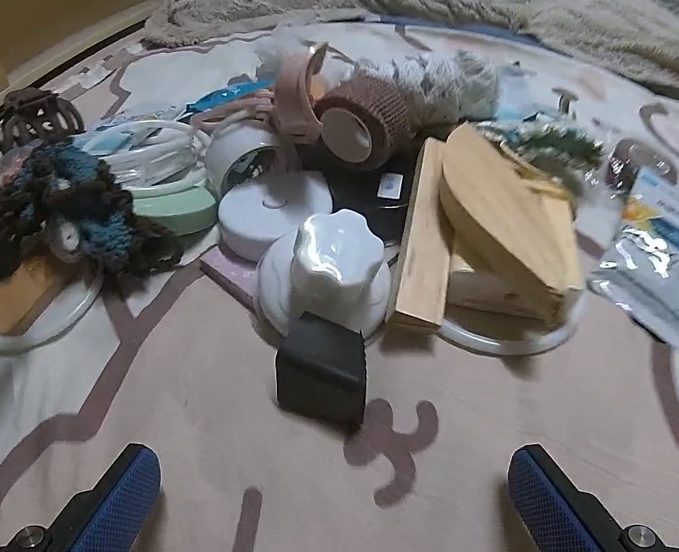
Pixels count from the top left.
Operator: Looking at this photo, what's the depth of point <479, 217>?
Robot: ~13.8 centimetres
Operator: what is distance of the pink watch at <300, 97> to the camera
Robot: ~15.4 centimetres
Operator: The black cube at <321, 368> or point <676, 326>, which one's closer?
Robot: The black cube at <321, 368>
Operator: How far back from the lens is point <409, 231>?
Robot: ~15.5 centimetres
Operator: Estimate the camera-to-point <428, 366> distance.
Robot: ~14.0 centimetres
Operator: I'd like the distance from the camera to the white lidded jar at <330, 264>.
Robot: ~12.6 centimetres
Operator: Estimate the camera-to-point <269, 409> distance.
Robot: ~13.2 centimetres
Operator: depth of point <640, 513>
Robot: ~9.3 centimetres
